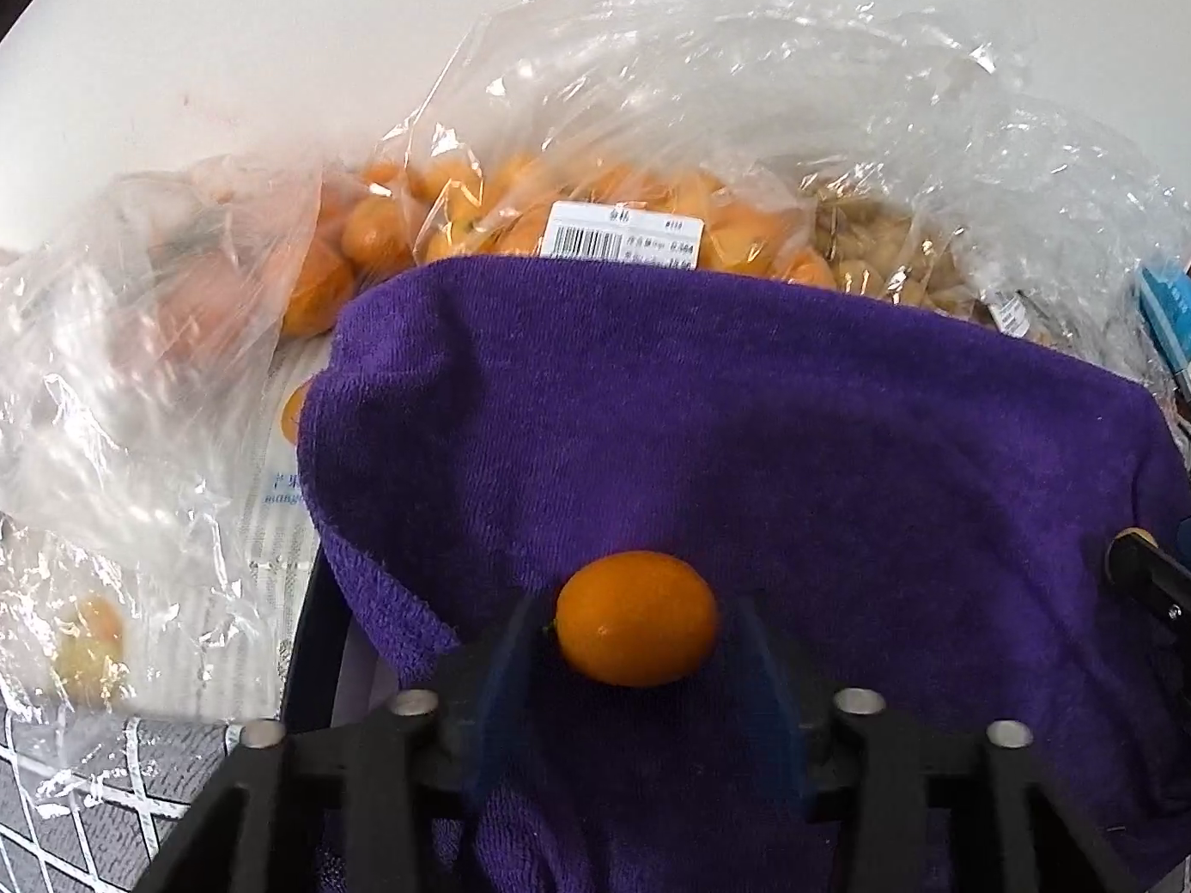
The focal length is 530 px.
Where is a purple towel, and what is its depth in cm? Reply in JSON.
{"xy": [923, 484], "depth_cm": 16.0}
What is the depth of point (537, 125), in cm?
17.1
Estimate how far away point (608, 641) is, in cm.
10.2
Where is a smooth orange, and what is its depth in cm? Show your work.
Location: (636, 620)
Endpoints: (556, 619), (718, 619)
Size in the image = 718 − 556 = 162 px
Physical size ≈ 3.4 cm
Depth = focal length × physical size / size in the image = 530 × 3.4 / 162 = 11.1 cm
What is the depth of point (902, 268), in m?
0.185
